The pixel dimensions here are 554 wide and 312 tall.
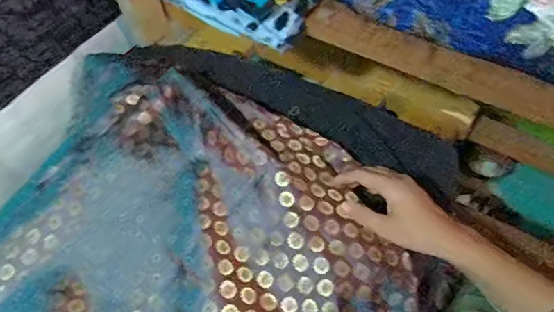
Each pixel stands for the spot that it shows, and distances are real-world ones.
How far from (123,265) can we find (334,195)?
0.798ft

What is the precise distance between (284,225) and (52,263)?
0.262 m

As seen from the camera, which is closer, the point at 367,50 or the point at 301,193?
the point at 367,50

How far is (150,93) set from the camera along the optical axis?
2.009 feet

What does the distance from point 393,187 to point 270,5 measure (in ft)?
0.702

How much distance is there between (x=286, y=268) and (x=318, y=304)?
48 mm

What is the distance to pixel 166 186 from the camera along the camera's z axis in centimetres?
54.7

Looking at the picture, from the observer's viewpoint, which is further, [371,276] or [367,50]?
[371,276]

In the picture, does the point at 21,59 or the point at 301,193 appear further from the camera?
the point at 21,59

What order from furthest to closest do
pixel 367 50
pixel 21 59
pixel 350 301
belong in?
pixel 21 59 → pixel 350 301 → pixel 367 50

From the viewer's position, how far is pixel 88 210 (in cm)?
55.0

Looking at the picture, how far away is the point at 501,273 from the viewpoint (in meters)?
0.429

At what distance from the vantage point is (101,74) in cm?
73.1

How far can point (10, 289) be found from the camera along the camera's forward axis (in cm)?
50.6

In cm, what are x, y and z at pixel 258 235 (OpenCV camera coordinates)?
(-1.9, 8.5, 49.7)

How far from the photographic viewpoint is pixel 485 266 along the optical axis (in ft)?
1.417

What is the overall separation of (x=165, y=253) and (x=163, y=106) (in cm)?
19.0

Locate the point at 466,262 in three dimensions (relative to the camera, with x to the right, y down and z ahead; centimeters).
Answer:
(18.0, 10.0, 43.4)

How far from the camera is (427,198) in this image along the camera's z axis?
1.497ft

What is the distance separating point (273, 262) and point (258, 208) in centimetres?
6.0

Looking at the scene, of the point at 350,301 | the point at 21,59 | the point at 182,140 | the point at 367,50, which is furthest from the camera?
the point at 21,59

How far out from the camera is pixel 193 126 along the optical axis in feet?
1.846

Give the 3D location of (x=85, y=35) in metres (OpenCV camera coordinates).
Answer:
(-0.332, -0.209, 0.781)
